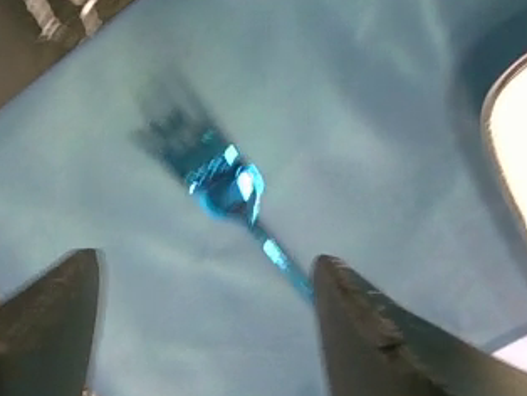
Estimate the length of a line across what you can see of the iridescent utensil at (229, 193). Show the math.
Real size ~ 2.5 cm
Edge pixels: (208, 213), (257, 170)
Size in the image = sqrt((257 - 208)**2 + (213 - 170)**2) = 65 px
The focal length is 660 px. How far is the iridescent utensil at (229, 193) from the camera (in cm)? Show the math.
Depth = focal length * real size / size in the image = 660 * 2.5 / 65 = 25.4 cm
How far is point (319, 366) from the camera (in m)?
0.28
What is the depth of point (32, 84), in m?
0.23
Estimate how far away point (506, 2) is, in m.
0.21
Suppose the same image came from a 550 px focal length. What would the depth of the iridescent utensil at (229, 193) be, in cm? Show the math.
Depth = focal length * real size / size in the image = 550 * 2.5 / 65 = 21.2 cm
